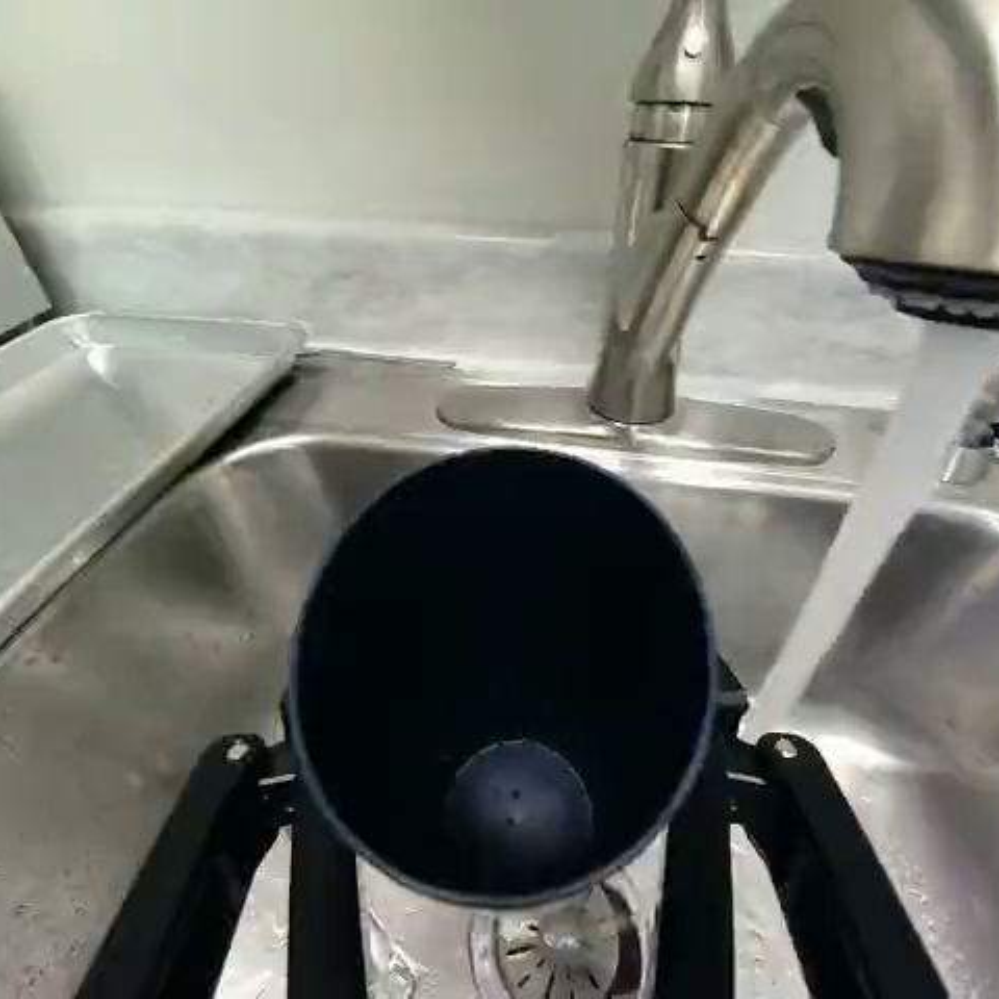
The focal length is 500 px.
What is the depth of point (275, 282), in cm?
39.9
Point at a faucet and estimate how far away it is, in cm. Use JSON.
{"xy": [985, 125], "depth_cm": 7.0}
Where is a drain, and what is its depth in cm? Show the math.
Location: (569, 952)
Opposite edges: (471, 941), (642, 941)
Span in pixels = 642 - 471 = 171 px
Physical span ≈ 10.7 cm
Depth = focal length · physical span / span in pixels = 500 · 10.7 / 171 = 31.3 cm
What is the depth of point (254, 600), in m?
0.348
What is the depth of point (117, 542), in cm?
26.2
